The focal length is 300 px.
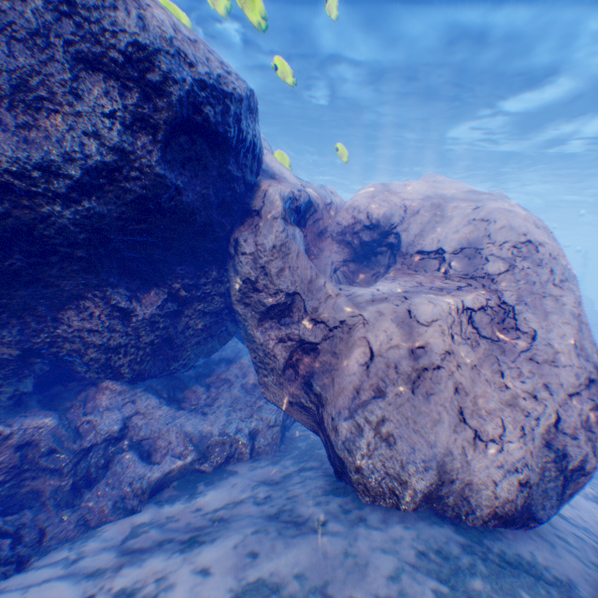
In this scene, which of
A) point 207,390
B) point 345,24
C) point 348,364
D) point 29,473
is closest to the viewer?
point 348,364

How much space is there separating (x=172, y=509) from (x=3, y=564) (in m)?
1.91

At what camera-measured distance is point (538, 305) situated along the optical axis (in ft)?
15.3

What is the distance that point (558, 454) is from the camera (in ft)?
12.3

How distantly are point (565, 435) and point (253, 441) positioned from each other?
4880mm

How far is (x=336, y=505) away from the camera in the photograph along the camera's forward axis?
3562mm

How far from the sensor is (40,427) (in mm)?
4836

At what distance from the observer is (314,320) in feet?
16.1

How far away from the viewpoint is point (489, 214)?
5.47 metres

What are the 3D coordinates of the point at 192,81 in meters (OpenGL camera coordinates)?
(-1.18, 2.39, -3.29)

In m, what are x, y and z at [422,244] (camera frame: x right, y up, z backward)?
(2.46, 1.09, -5.95)

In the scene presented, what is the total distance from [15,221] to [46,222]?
257 mm

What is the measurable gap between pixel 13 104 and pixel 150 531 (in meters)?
5.02

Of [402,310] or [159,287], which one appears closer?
[402,310]

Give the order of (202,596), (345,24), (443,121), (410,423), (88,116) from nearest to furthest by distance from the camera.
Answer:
(202,596)
(88,116)
(410,423)
(345,24)
(443,121)

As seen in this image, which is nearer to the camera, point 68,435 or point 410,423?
point 410,423

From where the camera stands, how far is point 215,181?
14.2 feet

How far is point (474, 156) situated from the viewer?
21.4 meters

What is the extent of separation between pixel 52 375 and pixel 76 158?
4080mm

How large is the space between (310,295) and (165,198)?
2.54 metres

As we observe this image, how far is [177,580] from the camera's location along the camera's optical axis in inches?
109

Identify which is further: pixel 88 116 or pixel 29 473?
pixel 29 473

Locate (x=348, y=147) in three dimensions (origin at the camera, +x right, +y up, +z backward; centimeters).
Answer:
(367, 1135, -2234)
